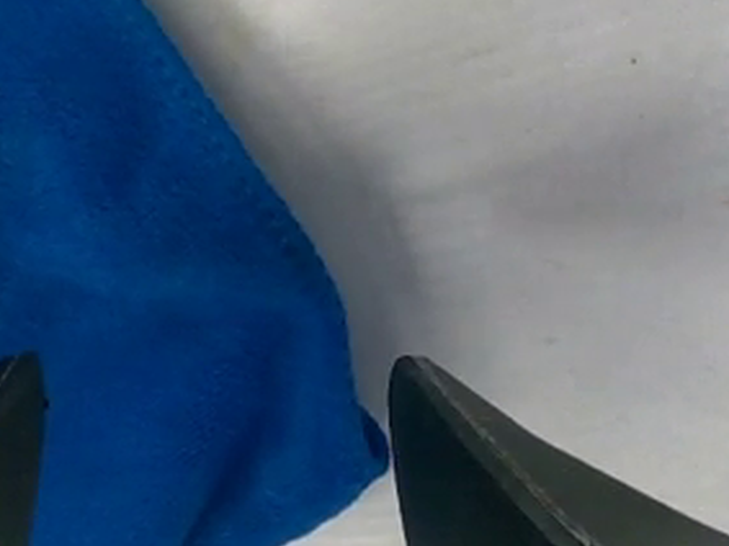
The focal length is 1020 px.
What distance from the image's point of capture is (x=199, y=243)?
0.174 metres

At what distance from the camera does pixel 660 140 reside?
0.163 meters

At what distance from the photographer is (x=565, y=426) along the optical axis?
0.188 meters

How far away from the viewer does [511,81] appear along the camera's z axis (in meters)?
0.165

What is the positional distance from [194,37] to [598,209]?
7.4 cm

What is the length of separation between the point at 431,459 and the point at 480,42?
0.233 feet

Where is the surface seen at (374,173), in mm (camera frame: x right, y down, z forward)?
(1, -17, 176)

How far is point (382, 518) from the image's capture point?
8.11 inches

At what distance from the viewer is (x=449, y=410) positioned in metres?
0.121

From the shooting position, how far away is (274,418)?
0.627 feet

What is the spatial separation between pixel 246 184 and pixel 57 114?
0.110ft

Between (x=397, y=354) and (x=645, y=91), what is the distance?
6.3cm

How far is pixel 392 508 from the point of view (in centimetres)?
20.4

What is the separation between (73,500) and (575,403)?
0.318ft

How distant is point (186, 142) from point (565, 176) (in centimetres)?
6.2

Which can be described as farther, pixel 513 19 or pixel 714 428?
pixel 714 428

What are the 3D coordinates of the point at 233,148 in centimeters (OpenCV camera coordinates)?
(-2.2, -2.1, 17.0)

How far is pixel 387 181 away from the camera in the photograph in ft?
0.578

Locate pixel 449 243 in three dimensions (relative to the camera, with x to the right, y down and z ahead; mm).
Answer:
(14, -5, 178)

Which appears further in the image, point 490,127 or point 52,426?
point 52,426

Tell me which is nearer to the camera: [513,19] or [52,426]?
[513,19]
